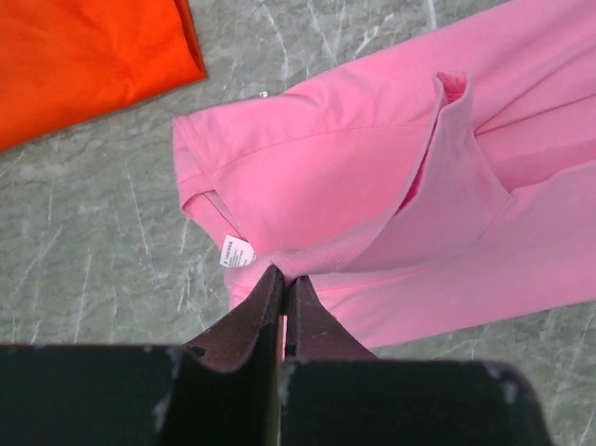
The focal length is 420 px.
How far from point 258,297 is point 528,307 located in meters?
0.30

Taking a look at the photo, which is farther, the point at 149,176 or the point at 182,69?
the point at 149,176

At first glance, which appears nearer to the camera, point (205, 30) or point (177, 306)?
point (205, 30)

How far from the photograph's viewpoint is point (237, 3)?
0.35 m

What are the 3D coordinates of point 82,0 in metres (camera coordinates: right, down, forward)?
(-0.180, -0.186, 0.350)

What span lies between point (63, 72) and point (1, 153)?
0.12m

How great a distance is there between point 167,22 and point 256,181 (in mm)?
149

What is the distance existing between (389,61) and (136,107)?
8.86 inches

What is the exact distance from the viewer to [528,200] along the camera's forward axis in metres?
0.30

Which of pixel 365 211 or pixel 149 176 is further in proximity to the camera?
pixel 149 176

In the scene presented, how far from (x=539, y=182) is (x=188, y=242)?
0.975ft

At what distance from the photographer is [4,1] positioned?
0.36m

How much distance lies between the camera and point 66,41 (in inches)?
13.99

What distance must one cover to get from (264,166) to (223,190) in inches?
1.65

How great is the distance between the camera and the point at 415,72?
1.084ft

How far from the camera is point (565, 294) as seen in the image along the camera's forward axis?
322 mm

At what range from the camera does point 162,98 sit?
37.3 centimetres

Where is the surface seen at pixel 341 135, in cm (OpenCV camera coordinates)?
(3.6, -7.3, 34.5)

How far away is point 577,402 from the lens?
0.33 meters

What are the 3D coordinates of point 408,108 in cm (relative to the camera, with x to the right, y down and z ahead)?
(8.9, -9.2, 33.5)

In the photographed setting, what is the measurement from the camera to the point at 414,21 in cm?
32.9
